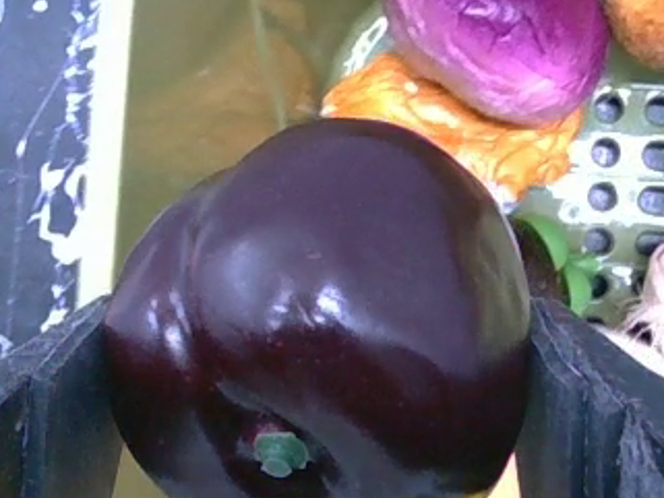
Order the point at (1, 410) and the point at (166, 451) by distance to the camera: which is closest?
point at (1, 410)
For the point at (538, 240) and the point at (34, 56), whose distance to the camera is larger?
point at (34, 56)
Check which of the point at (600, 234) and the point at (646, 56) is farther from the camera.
point at (600, 234)
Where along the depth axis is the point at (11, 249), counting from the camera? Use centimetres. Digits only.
39.1
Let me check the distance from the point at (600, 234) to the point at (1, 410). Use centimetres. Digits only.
26.2
